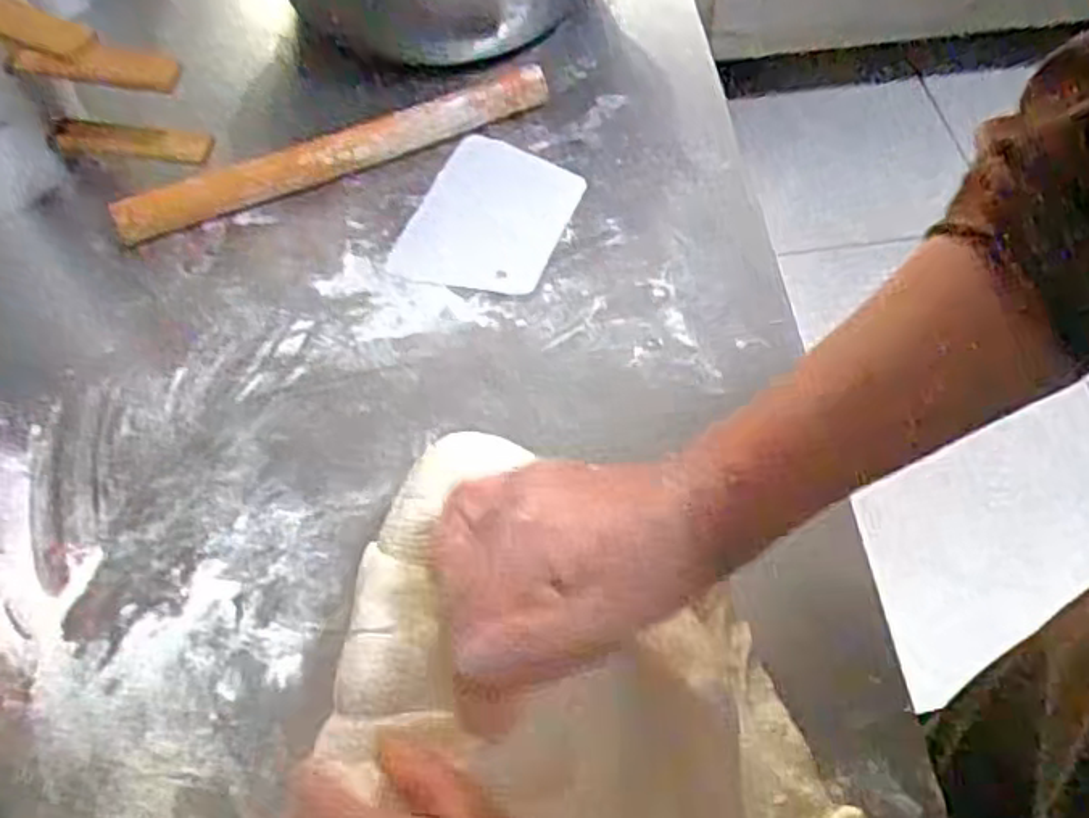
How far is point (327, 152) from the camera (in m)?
0.628
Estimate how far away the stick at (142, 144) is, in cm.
62.6
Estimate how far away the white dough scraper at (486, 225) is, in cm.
62.9
